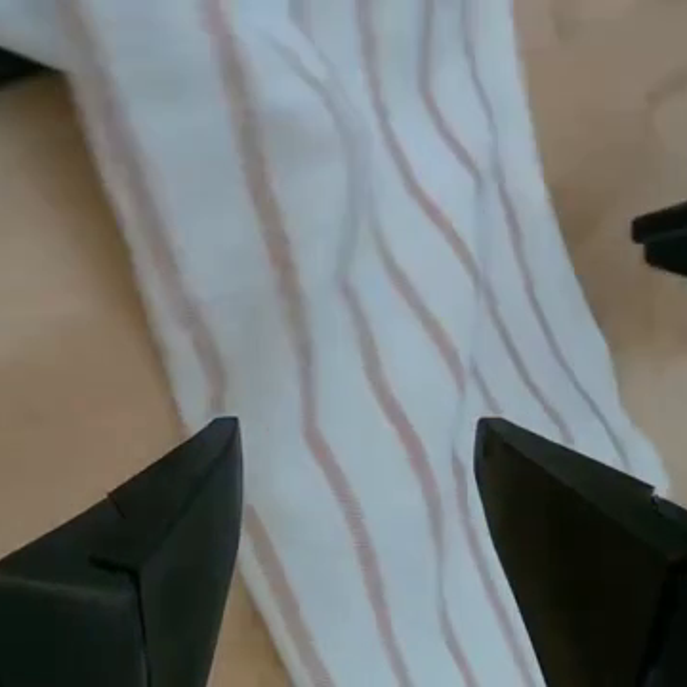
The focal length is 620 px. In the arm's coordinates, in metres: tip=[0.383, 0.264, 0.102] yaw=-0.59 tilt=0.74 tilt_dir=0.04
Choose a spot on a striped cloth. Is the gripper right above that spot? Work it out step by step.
Striped cloth: pixel (355, 287)
Spot straight below the gripper: (157, 429)
Error right in the picture ~ 0.075 m
Error up in the picture ~ 0.049 m
Picture right, in the arm's axes = (cos(yaw), sin(yaw)) = (cos(-0.59), sin(-0.59)) = (0.831, -0.556)
Picture up, in the arm's axes = (-sin(yaw), cos(yaw)) = (0.556, 0.831)
Move = error right * picture right + error up * picture up = 0.075 * (0.831, -0.556) + 0.049 * (0.556, 0.831) = (0.090, -0.001) m
New position = tip + move = (0.383, 0.264) + (0.090, -0.001) = (0.473, 0.263) m
Distance to move = sqrt(0.090**2 + (-0.001)**2) = 0.090 m
Lined up (within 0.02 m)? 0.090 >= 0.02, so no
